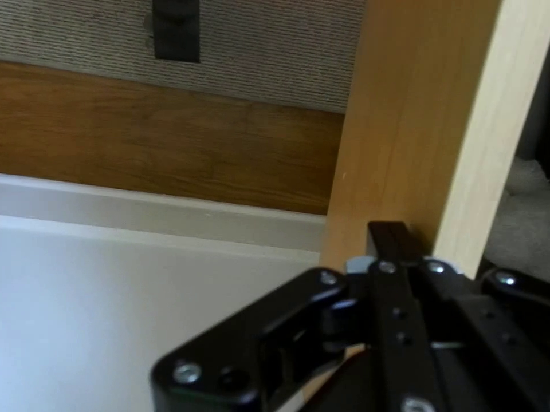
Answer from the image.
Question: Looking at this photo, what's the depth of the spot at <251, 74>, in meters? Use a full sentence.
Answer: Looking through the camera, the spot at <251, 74> is about 0.759 m away.

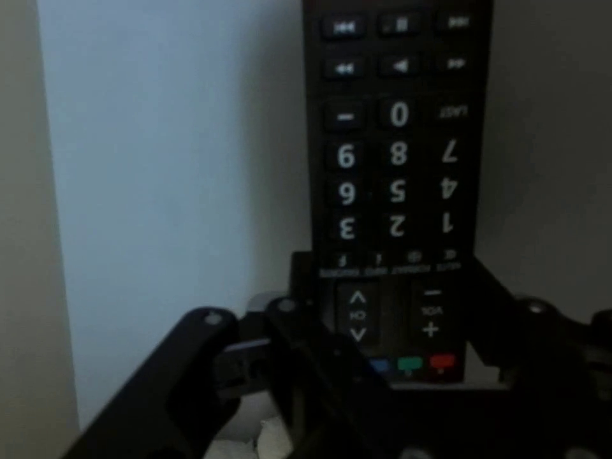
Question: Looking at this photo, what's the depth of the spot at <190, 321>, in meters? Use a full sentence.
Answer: Looking through the camera, the spot at <190, 321> is about 0.114 m away.

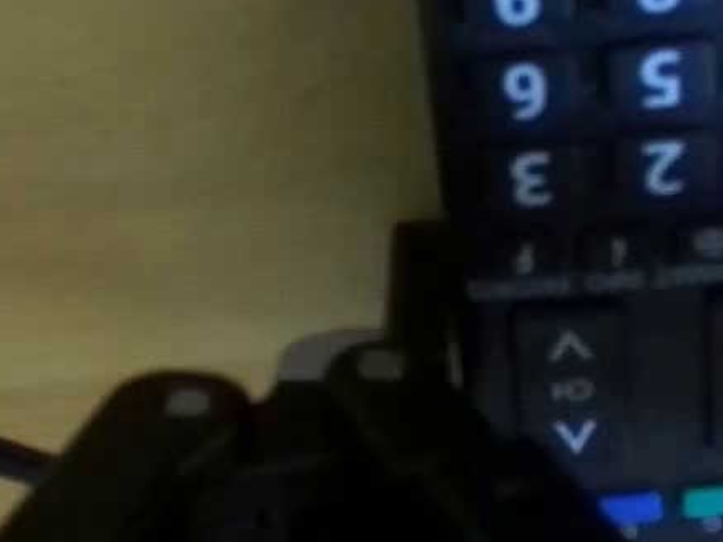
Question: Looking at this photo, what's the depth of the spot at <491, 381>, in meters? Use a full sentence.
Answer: Looking through the camera, the spot at <491, 381> is about 0.152 m away.

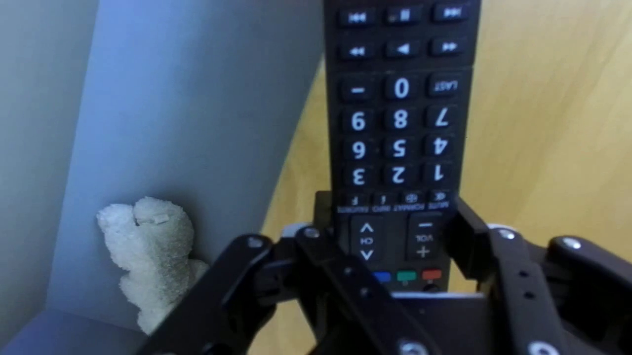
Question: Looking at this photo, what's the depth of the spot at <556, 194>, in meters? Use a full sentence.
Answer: Looking through the camera, the spot at <556, 194> is about 0.229 m away.

